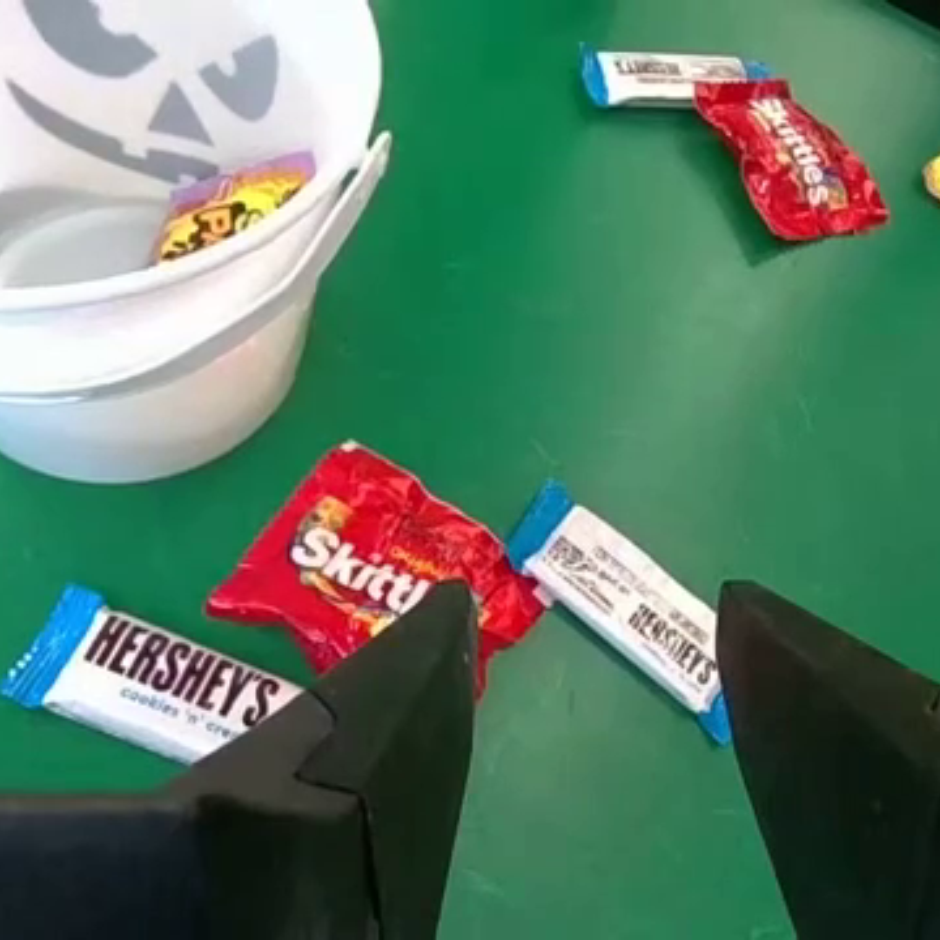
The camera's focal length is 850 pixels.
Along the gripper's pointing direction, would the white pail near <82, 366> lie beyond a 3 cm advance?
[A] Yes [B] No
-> [A]
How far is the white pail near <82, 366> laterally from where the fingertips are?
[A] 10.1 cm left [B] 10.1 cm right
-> [A]
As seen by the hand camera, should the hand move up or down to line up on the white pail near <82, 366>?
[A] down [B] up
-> [B]
